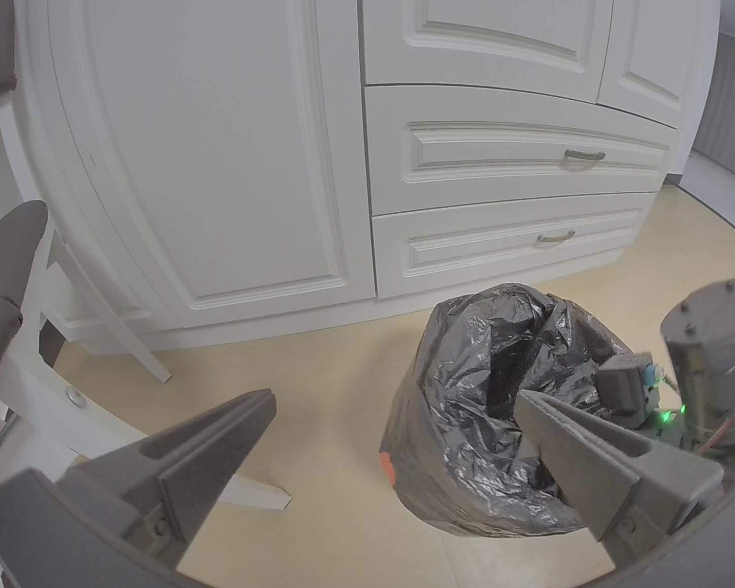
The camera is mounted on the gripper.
### Okay, pixel (374,483) versus pixel (222,359): which one's closer to the camera?
Pixel (374,483).

### I'd like the distance from the camera to pixel (547,106).
Around 28.0 cm.

### Who's closer to the camera, pixel (454,110) or pixel (581,365)?
Pixel (581,365).

### Estimate the distance between the camera and pixel (482,120).
Around 29.6 cm.

### Give the depth of pixel (423,239) relative to the camera.
Around 43.5 cm.

### how far away is pixel (547,106) from pixel (423,239)
Around 29.6 cm.

